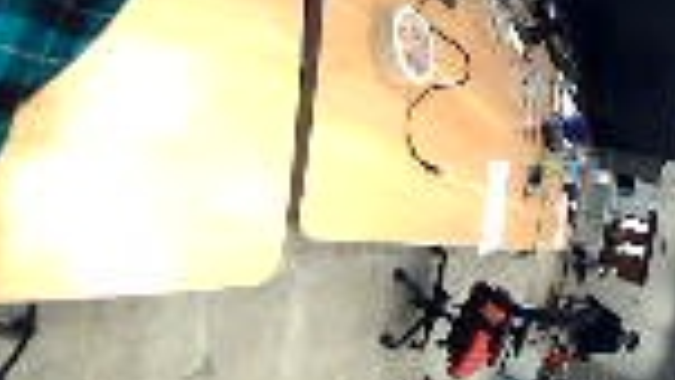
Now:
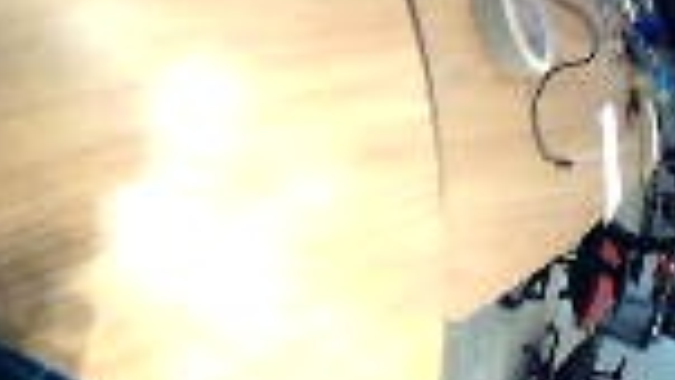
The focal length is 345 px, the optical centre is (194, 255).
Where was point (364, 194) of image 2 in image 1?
[239, 70]
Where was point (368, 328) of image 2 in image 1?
[227, 156]
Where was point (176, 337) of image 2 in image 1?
[107, 94]
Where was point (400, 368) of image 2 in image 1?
[248, 205]
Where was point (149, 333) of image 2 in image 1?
[93, 84]
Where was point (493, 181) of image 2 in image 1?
[357, 145]
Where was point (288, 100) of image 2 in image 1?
[207, 5]
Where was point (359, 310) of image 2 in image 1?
[223, 139]
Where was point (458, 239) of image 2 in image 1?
[317, 168]
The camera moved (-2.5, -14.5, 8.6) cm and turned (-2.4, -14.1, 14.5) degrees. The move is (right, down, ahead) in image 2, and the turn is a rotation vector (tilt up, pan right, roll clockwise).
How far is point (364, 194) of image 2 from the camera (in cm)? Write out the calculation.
Match in image 1: (239, 70)
Lens distortion: too large to triangulate
Depth by eye ≈ 15.6 cm
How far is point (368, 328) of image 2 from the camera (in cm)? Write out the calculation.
Match in image 1: (227, 156)
Lens distortion: too large to triangulate
Depth by eye ≈ 17.4 cm
